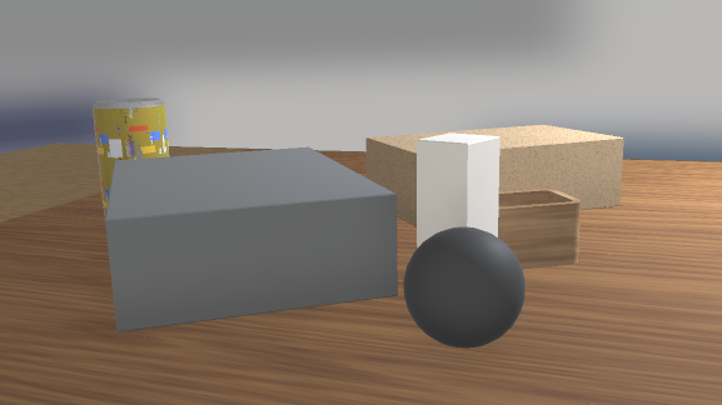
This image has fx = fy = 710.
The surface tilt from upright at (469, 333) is 28°.
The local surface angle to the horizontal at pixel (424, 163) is 90°.
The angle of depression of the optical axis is 12°.
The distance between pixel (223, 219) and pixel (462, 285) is 6 inches.
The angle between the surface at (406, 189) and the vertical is 0°.
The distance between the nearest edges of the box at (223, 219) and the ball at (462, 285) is 2 inches.
